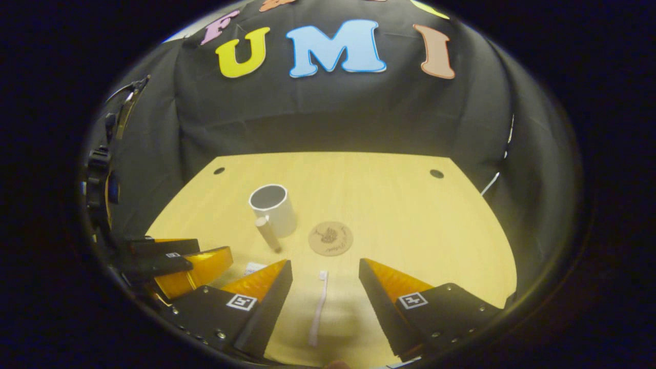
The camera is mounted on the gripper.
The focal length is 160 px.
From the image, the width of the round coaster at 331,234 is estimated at 3.1 in.
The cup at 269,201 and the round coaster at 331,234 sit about 5.4 in from each other.
